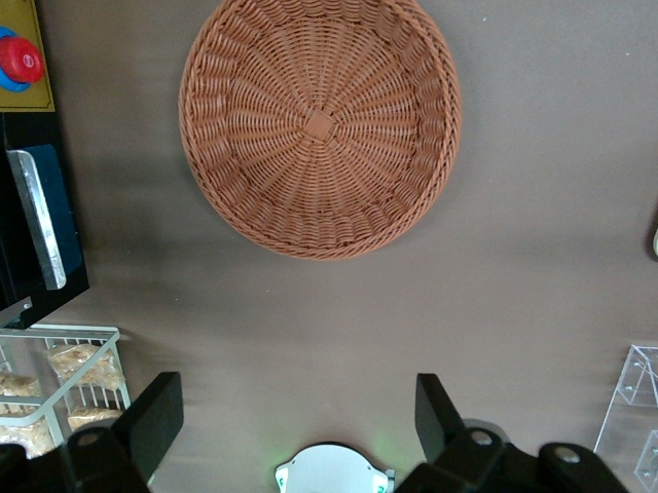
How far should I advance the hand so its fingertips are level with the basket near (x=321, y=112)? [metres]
About 0.315m, forward only.
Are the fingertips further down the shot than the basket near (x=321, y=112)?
Yes.
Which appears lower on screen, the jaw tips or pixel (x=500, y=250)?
The jaw tips are lower in the image.
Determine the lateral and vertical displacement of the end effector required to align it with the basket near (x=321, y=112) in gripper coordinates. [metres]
It's 0.002m right and 0.159m up.
